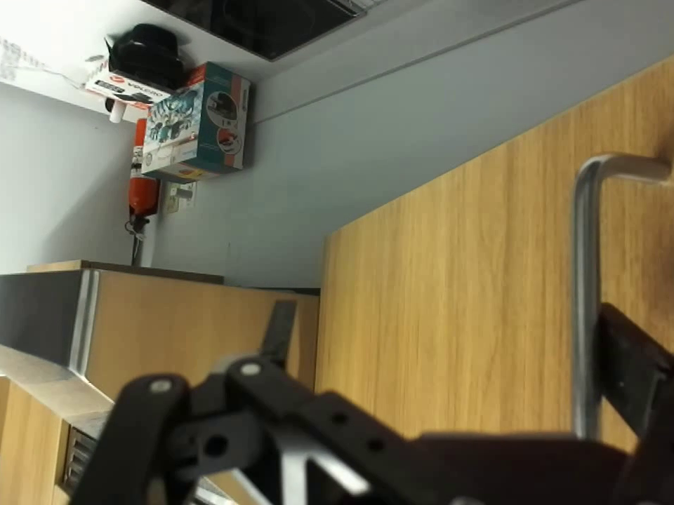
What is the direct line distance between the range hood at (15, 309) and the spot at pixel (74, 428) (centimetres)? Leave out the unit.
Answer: 67.1
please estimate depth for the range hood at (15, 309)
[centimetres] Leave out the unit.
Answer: 50.0
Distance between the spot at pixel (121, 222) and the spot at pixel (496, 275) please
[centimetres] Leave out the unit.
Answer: 157.2
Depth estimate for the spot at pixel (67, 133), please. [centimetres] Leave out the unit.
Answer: 161.0
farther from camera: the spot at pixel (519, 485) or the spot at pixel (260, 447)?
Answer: spot at pixel (260, 447)
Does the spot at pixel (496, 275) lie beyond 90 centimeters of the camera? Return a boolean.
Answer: False
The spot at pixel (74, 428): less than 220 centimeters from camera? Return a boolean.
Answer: True
